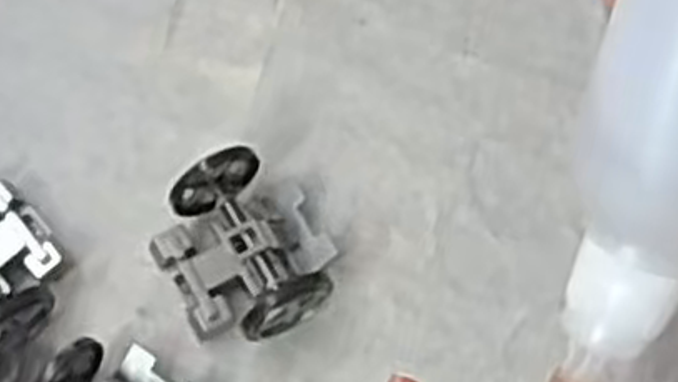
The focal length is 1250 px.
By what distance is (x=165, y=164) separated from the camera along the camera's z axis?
369 mm

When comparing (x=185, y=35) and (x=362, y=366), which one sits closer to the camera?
(x=362, y=366)

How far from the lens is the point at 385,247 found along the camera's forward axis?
35.9cm

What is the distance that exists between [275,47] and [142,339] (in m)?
0.099

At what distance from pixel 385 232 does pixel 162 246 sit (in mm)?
64

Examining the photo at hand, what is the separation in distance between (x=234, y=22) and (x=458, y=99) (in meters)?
0.073

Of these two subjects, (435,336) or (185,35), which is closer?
(435,336)

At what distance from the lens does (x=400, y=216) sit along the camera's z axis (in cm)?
36.3

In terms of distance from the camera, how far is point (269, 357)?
1.137 ft

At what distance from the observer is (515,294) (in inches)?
13.98

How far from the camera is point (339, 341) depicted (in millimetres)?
349

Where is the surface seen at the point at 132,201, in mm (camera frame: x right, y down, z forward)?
(-61, 3, 364)

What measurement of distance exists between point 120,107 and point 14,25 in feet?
0.147

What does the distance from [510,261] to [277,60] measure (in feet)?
0.304

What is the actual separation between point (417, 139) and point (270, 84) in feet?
0.156

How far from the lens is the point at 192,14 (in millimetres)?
388

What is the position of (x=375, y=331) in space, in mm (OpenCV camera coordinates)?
(10, 39, 350)

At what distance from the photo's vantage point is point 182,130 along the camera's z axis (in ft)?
1.228

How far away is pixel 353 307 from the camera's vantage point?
1.155ft

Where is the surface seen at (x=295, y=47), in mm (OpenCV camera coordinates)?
(-13, -44, 384)

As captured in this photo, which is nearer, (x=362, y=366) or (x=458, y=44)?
(x=362, y=366)
